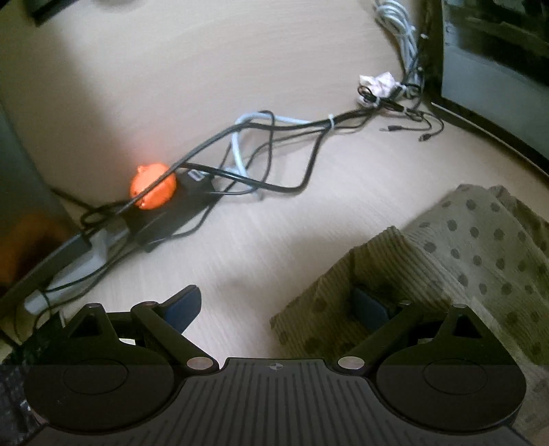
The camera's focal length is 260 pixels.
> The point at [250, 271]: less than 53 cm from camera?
Yes.
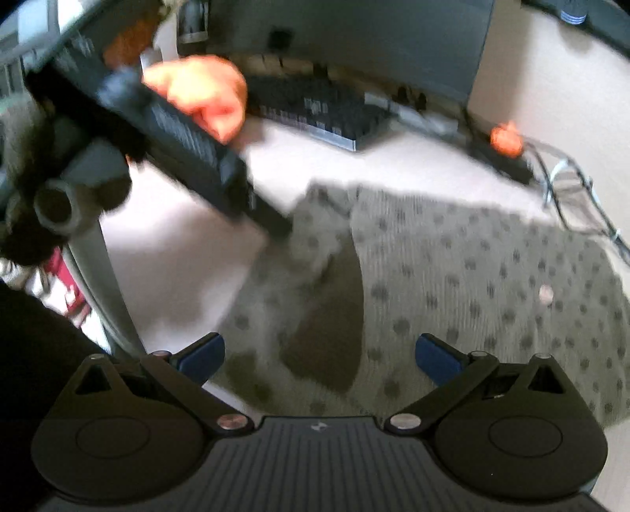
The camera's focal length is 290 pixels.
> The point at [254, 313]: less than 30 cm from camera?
Yes.
